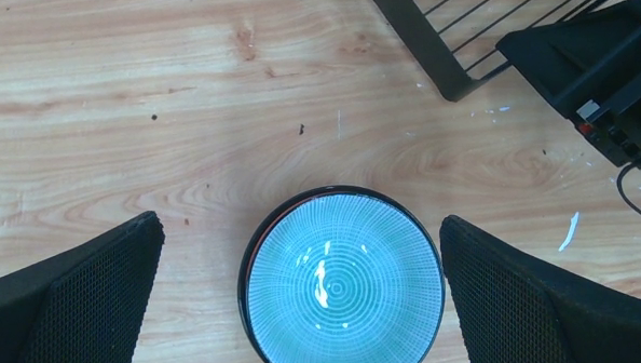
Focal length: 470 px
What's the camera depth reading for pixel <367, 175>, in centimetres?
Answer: 35.5 cm.
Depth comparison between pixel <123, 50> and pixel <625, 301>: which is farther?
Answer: Pixel <123, 50>.
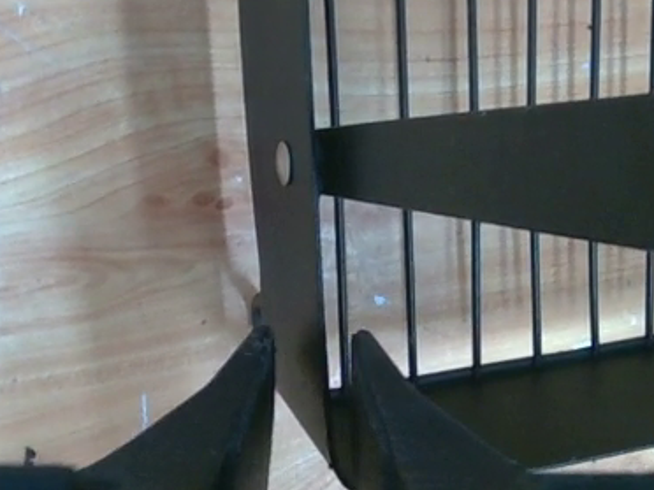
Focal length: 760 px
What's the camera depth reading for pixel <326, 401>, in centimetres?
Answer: 14.8 cm.
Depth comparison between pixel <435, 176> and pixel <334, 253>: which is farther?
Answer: Pixel <334, 253>.
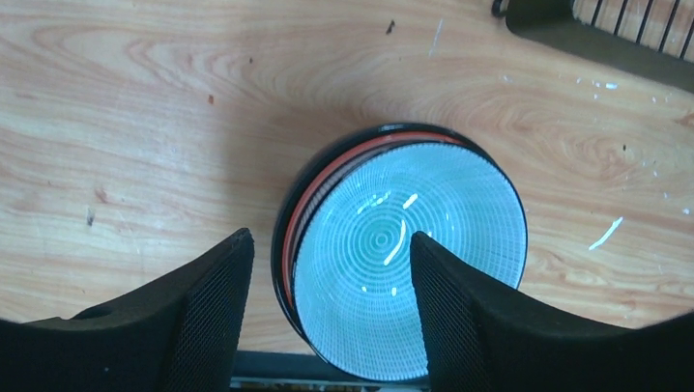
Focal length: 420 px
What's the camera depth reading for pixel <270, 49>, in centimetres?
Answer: 22.5 cm.
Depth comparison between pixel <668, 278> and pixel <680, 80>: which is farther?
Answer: Pixel <668, 278>.
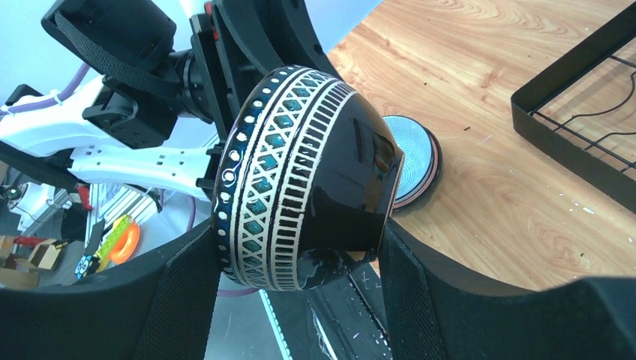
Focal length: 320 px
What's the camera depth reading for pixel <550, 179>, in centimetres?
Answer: 34.4 cm.
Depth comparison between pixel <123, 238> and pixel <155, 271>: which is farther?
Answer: Pixel <123, 238>.
